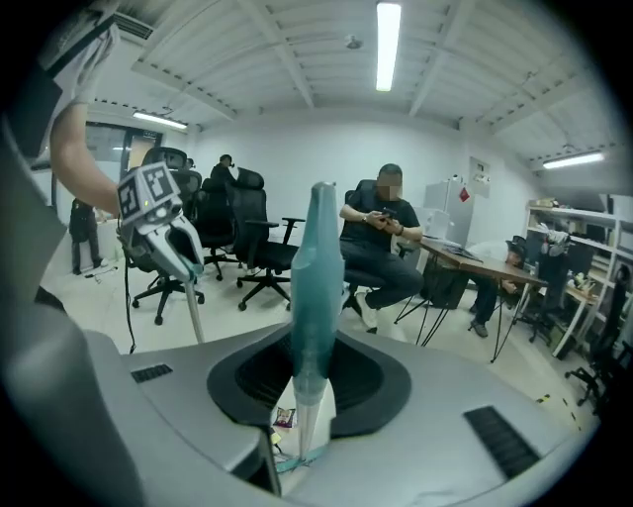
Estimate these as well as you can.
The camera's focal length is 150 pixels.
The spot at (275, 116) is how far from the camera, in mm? 2258
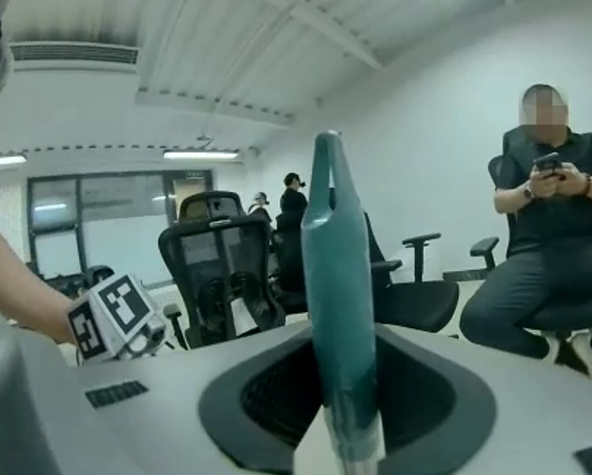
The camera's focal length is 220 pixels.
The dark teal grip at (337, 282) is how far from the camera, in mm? 72
